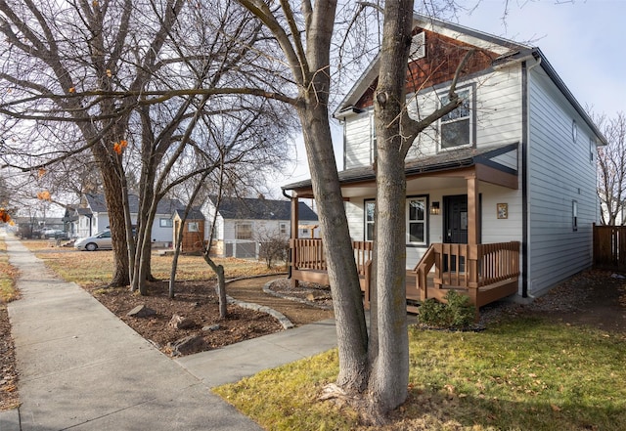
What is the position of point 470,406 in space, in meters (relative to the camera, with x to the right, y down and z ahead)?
(1.43, 1.72, 3.28)

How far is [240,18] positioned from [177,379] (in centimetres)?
624

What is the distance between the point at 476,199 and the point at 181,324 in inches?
220

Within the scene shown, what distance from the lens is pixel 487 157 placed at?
22.9 ft

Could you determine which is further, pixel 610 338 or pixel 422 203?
pixel 422 203

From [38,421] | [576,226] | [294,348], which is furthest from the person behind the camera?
[576,226]

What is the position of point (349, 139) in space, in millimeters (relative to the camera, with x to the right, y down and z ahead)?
(1200, -2495, 11859)

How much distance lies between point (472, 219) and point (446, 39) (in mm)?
5589

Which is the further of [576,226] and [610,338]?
[576,226]

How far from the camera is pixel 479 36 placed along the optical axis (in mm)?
8672

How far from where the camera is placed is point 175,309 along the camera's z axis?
745 centimetres

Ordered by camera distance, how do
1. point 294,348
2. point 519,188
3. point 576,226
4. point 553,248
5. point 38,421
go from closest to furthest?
point 38,421 → point 294,348 → point 519,188 → point 553,248 → point 576,226

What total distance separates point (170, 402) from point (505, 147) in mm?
7676

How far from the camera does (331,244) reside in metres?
3.46

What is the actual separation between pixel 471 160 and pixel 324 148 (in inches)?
155

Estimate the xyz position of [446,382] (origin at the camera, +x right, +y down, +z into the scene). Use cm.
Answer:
(137, 172, 372)

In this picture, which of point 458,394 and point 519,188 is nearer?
point 458,394

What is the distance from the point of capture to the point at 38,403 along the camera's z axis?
348cm

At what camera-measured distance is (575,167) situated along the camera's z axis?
11.7 m

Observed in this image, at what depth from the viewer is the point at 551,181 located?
9.39m

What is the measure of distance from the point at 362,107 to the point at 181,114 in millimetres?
5939

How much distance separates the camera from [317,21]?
12.5 ft

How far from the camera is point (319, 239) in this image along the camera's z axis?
9703 millimetres
